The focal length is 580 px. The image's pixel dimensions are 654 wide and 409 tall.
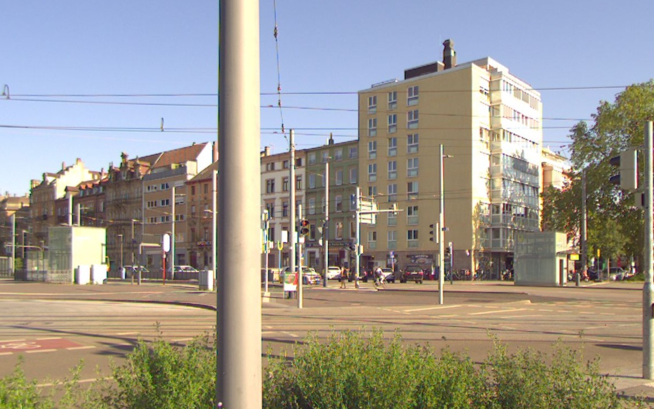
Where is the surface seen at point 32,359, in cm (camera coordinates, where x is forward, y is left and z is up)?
(882, 461, -232)

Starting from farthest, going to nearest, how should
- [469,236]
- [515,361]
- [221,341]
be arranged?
[469,236] → [221,341] → [515,361]

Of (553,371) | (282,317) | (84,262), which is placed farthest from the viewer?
(84,262)

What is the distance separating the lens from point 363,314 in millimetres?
16583

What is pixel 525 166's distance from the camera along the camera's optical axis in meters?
72.4

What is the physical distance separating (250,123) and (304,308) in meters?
15.6

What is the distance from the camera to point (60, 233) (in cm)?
4341

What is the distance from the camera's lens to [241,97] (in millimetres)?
3592

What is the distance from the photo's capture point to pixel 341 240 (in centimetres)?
7441

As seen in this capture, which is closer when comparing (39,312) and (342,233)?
(39,312)

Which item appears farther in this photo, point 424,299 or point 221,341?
point 424,299

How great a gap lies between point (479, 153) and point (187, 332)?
6410cm

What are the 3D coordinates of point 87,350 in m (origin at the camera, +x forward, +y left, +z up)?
(9.68, 4.10, -2.39)

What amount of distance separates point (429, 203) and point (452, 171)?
4305 millimetres

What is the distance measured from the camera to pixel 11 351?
9.47m

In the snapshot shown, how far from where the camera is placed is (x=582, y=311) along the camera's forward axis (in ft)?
59.4

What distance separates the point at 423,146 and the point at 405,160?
307 centimetres

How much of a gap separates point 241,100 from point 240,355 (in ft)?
20.8

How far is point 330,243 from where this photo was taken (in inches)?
2979

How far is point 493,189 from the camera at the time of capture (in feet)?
219

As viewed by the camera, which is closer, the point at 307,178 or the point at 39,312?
the point at 39,312

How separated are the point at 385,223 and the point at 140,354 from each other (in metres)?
61.8

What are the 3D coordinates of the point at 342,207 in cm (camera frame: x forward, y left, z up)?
(7509, -198, -38)
